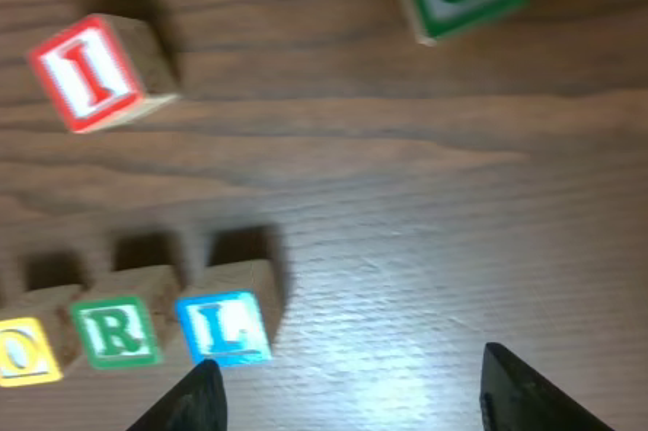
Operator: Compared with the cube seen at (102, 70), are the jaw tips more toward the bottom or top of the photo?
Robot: Bottom
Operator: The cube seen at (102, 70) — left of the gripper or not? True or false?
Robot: True
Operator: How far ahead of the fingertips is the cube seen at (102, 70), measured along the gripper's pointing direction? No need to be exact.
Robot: About 9 cm
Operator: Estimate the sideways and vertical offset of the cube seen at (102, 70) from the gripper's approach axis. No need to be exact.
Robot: Left 8 cm; up 5 cm
